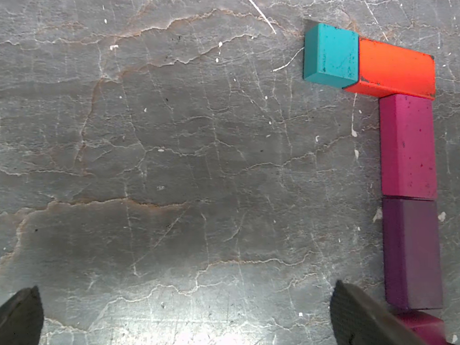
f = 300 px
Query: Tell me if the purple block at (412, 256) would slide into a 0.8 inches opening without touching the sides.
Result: No.
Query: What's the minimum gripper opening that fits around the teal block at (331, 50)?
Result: 1.3 inches.
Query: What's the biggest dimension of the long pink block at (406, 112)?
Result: 2.4 inches.
